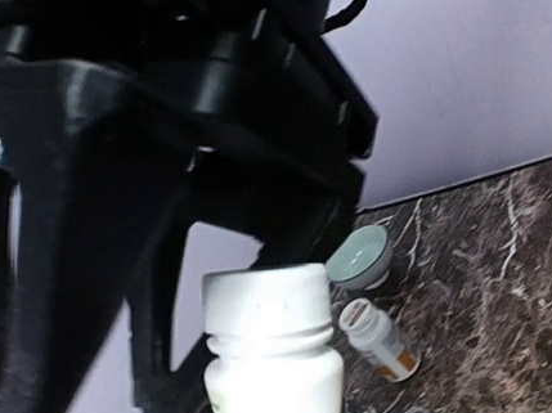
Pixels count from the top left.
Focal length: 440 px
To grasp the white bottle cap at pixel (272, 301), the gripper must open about 12 mm.
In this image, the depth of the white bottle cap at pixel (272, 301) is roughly 76 mm.
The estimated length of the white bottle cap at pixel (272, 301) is 23 mm.
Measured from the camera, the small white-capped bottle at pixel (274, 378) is 72 mm away.
